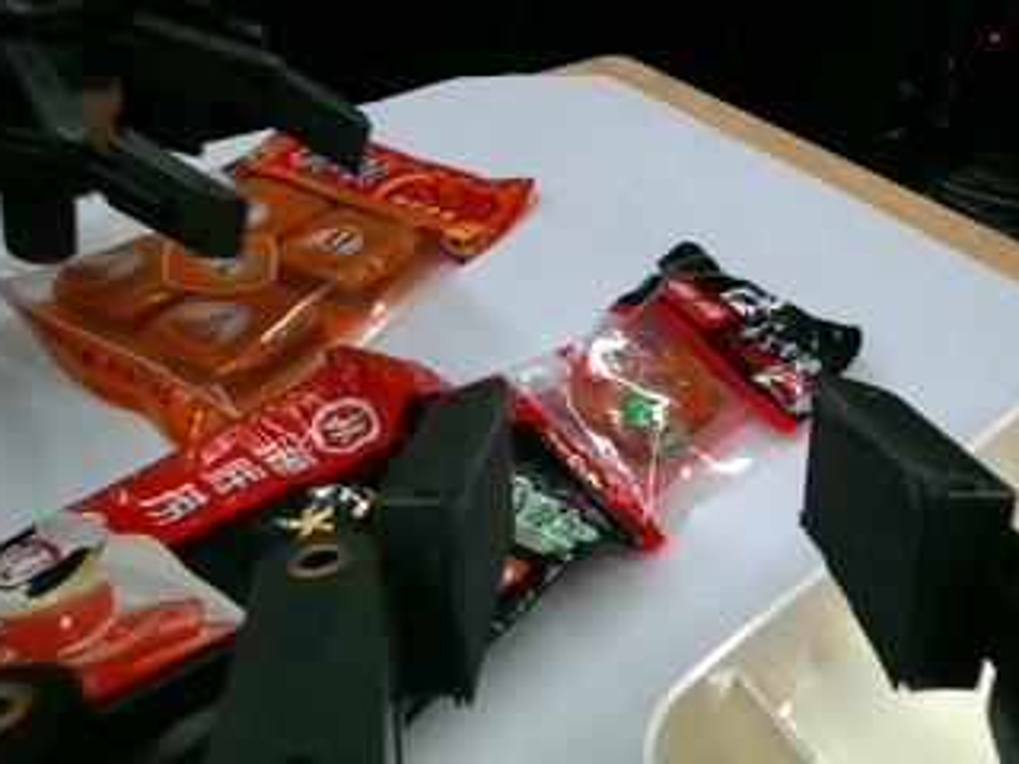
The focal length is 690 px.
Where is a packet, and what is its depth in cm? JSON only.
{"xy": [186, 332], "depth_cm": 30.9}
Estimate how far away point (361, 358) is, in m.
0.287
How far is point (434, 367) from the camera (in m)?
0.331
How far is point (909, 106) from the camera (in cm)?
161.1
